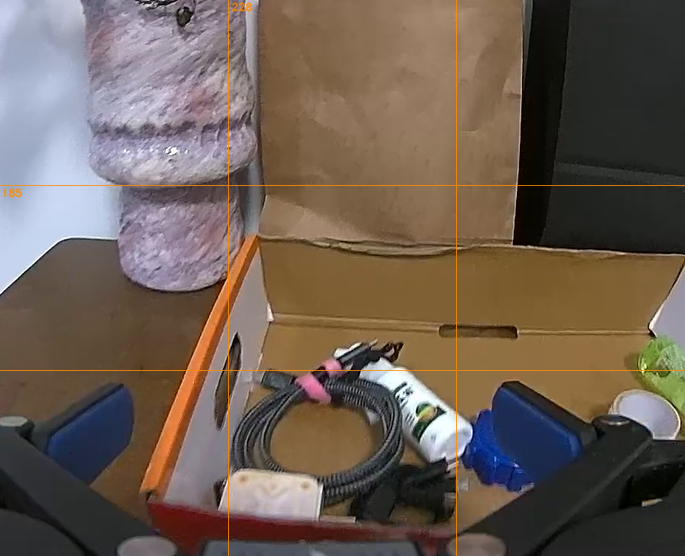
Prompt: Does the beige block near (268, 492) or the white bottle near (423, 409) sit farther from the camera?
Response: The white bottle

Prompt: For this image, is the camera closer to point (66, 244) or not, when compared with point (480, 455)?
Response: No

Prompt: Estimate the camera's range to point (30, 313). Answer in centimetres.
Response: Around 40.2 cm

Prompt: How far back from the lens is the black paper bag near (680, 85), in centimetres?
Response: Around 33.3 cm

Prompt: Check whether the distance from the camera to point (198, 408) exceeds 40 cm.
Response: No

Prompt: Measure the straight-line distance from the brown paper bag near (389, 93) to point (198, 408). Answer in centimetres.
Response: Around 27.3 cm

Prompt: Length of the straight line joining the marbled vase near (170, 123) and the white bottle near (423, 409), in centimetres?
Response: Around 24.8 cm

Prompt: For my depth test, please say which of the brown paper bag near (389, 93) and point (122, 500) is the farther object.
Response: The brown paper bag near (389, 93)

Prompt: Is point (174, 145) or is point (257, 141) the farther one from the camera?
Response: Point (257, 141)

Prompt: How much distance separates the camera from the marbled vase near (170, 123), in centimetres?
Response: Around 36.3 cm

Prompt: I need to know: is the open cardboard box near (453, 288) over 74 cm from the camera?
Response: No

